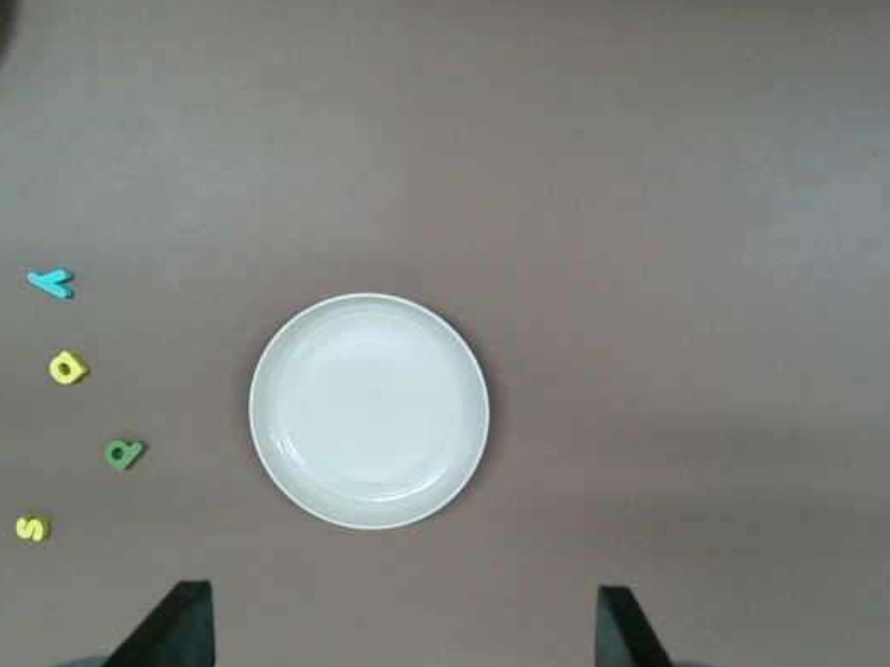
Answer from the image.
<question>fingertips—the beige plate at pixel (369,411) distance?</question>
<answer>About 40.1cm</answer>
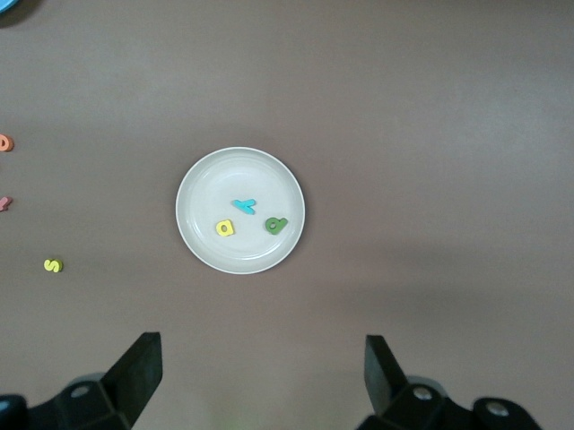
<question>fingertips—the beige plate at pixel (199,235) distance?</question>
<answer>About 41.7cm</answer>
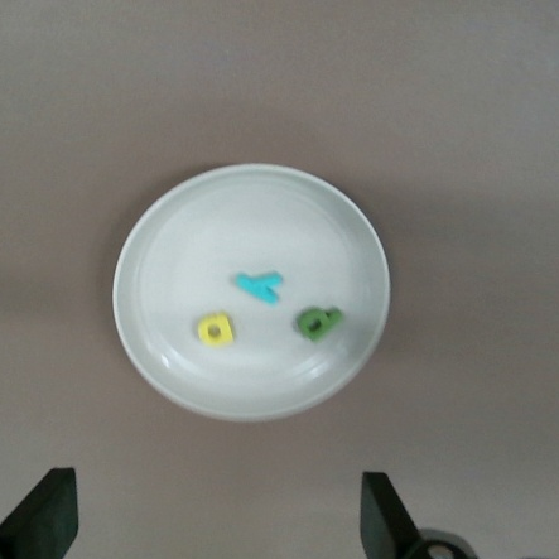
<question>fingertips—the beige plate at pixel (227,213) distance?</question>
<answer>About 21.8cm</answer>
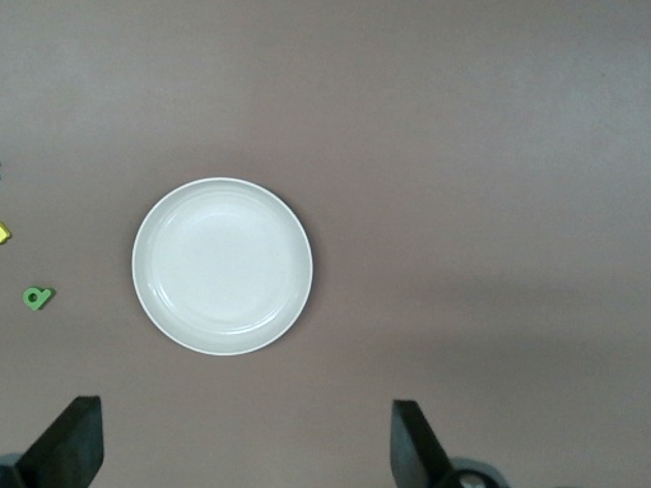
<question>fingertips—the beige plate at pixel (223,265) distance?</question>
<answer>About 40.1cm</answer>
